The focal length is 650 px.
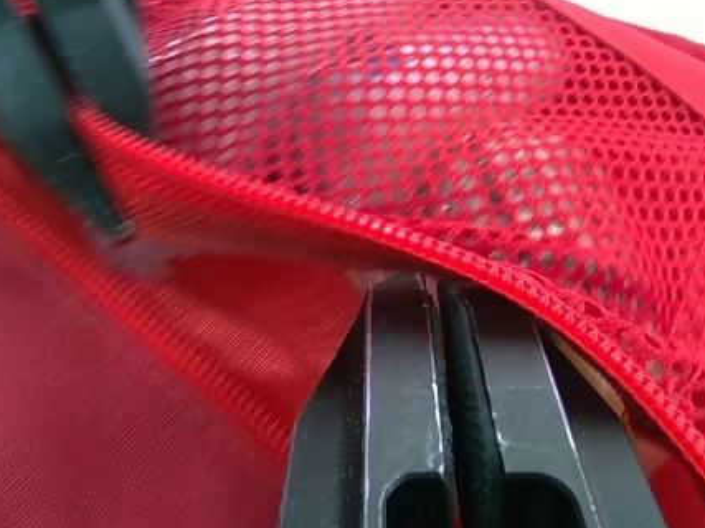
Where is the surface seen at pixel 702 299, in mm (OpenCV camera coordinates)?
(57, 6, 103)

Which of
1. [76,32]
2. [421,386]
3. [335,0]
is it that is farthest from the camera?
[335,0]

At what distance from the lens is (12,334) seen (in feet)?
0.351

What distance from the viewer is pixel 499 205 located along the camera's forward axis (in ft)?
0.322

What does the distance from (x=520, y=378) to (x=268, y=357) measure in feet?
0.153

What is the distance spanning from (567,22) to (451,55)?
3.5 cm

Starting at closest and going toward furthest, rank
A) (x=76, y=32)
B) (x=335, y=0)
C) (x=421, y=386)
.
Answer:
(x=421, y=386) → (x=76, y=32) → (x=335, y=0)

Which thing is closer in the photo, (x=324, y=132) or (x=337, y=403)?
(x=337, y=403)

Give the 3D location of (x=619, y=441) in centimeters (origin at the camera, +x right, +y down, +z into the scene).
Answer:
(2.6, 1.7, 6.1)

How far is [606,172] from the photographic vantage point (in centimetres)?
11.3

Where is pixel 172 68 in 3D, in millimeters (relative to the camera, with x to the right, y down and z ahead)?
(-30, -33, 106)

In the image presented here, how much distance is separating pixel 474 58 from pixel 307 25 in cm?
3.2

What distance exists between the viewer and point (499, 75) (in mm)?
119

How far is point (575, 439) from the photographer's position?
0.061 metres

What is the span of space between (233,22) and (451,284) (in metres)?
0.065

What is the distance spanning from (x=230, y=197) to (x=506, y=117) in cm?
5.4

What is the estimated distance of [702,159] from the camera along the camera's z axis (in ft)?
0.397

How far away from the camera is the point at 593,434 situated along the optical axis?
0.201 ft

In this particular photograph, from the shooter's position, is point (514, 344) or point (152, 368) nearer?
point (514, 344)

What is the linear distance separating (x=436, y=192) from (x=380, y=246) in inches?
0.83

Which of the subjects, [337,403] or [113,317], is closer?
[337,403]

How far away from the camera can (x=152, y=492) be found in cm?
9.7

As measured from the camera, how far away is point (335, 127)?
0.343 ft
